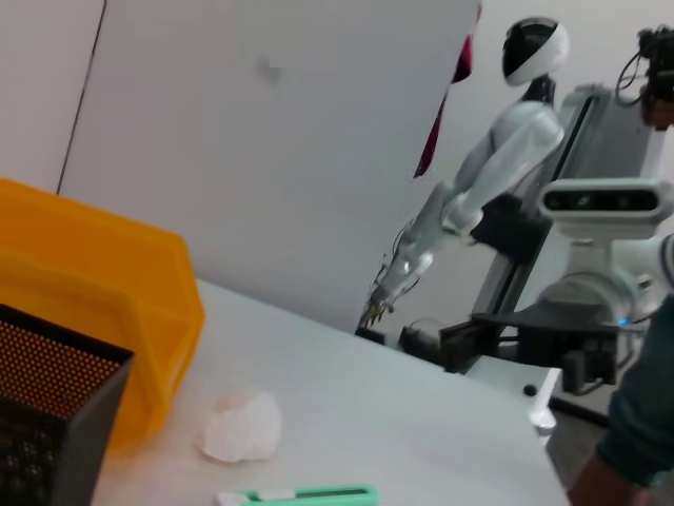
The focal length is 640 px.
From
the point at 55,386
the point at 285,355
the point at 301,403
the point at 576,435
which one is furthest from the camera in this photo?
the point at 576,435

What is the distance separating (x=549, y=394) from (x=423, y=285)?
70.3cm

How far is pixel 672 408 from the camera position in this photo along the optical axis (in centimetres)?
133.7

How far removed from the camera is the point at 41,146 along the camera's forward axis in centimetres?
69.2

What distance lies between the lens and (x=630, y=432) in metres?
1.38

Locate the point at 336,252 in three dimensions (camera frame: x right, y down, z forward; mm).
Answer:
(8, -4, 793)

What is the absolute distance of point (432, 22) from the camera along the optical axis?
716 millimetres

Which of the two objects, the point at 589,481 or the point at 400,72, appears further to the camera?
the point at 589,481

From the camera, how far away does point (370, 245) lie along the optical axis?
79.0cm

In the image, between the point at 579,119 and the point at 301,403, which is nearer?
the point at 301,403

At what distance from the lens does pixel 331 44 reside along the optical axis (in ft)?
2.38

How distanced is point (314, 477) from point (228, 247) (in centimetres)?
38.8

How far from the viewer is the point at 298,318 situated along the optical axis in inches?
29.77

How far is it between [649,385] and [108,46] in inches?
48.59

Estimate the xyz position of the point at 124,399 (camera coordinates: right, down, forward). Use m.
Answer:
(-0.122, 0.085, 0.384)

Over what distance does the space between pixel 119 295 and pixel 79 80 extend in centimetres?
45.1

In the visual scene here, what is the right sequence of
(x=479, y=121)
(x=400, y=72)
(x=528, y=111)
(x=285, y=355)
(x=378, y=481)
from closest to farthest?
(x=378, y=481), (x=285, y=355), (x=400, y=72), (x=528, y=111), (x=479, y=121)

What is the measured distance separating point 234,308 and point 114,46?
0.33 m

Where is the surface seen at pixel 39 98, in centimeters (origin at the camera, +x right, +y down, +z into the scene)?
(-29.1, -15.7, 65.0)

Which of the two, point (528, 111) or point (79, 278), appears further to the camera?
point (528, 111)

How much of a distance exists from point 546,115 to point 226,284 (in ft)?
4.19

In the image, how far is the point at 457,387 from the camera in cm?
72.1

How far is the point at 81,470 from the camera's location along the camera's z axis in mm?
297
